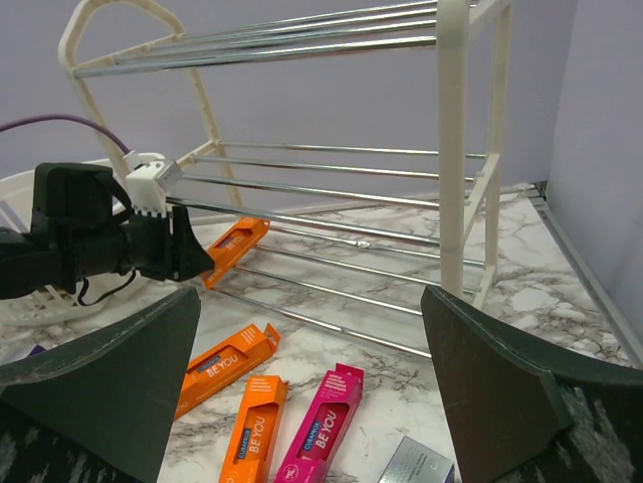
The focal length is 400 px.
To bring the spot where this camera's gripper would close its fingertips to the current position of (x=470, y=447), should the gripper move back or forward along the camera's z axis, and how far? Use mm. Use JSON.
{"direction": "back", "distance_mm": 49}

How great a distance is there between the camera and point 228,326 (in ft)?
1.898

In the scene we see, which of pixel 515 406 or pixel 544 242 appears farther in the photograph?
pixel 544 242

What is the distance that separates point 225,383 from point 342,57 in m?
0.532

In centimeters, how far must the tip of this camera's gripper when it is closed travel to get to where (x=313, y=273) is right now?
49.5

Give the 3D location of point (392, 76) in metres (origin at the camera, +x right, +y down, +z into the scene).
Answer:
(0.115, -0.282, 0.665)

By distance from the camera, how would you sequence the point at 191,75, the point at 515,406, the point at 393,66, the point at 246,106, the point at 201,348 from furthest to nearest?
1. the point at 246,106
2. the point at 393,66
3. the point at 191,75
4. the point at 201,348
5. the point at 515,406

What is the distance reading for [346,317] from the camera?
0.552 meters

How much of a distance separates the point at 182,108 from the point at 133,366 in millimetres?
732

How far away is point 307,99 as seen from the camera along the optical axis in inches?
27.56

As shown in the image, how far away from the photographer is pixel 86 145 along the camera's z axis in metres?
0.801

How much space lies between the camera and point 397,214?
2.411 feet

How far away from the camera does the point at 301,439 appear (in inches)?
15.21

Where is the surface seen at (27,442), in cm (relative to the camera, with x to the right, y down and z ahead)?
(-5.0, 3.3, 6.6)

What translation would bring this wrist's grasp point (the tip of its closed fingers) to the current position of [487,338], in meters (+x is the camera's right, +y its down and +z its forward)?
(0.044, 0.002, -0.058)

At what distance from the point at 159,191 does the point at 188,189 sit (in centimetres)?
38.5

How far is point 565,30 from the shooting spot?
60.2cm

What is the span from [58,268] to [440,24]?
409mm

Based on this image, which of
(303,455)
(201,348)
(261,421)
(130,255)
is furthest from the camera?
(201,348)

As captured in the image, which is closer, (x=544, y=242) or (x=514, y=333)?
(x=514, y=333)

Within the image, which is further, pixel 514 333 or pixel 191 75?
pixel 191 75

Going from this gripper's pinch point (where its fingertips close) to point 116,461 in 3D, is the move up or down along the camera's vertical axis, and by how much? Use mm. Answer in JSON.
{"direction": "down", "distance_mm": 31}

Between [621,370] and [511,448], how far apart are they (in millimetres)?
25

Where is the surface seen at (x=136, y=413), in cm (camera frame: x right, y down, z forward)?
(-4.8, 4.4, 10.1)

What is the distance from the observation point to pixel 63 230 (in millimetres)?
394

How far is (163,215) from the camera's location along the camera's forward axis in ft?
1.608

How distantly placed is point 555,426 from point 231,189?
2.277 feet
